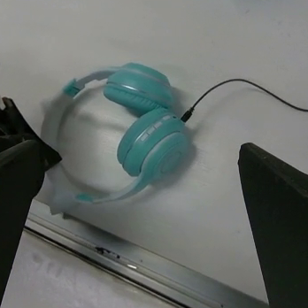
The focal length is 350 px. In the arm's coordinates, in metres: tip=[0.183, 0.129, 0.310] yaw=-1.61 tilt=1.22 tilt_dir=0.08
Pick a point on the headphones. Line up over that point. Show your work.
Headphones: pixel (143, 128)
Going straight down, the gripper lands at: (222, 197)
Offset right in the image ≈ -0.071 m
Offset up in the image ≈ 0.069 m
Image right, in the arm's axes = (cos(yaw), sin(yaw)) = (cos(-1.61), sin(-1.61)) = (-0.039, -0.999)
Image up, in the arm's axes = (-sin(yaw), cos(yaw)) = (0.999, -0.039)
Move = offset right × image right + offset up × image up = -0.071 × (-0.039, -0.999) + 0.069 × (0.999, -0.039) = (0.072, 0.068) m
Target = tip + move = (0.183, 0.129) + (0.072, 0.068) = (0.255, 0.197) m
Length of the move = √(0.072² + 0.068²) = 0.099 m
Lined up already (within 0.02 m)? 0.099 ≥ 0.02, so no
